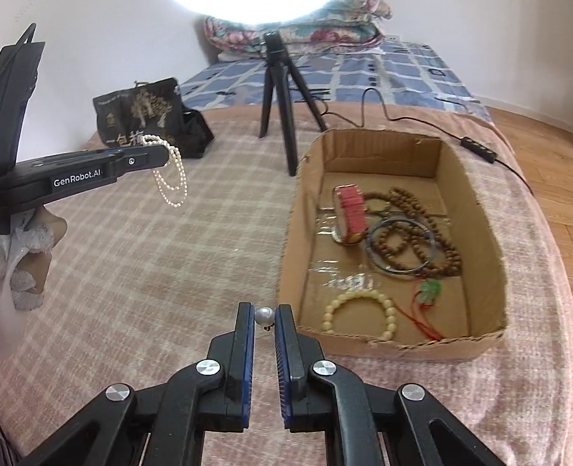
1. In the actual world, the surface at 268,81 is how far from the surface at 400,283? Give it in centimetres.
roughly 33.4 cm
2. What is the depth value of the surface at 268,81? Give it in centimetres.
The depth is 39.4 cm.
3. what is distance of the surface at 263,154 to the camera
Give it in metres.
Estimated at 0.447 m.
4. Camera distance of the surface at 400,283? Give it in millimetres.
About 250 mm from the camera.
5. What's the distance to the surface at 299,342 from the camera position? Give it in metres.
0.094 m or so.
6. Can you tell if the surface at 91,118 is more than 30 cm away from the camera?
Yes
